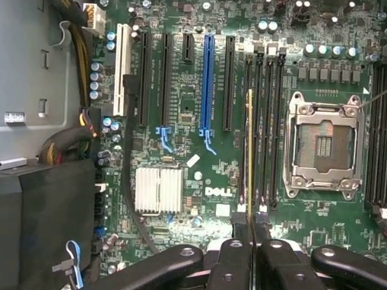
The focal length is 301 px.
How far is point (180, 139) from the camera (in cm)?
29.3
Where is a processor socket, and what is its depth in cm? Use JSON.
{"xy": [323, 142], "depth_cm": 29.1}
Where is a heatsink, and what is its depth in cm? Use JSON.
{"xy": [160, 190], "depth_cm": 29.1}
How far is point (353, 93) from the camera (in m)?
0.29
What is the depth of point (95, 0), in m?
0.29
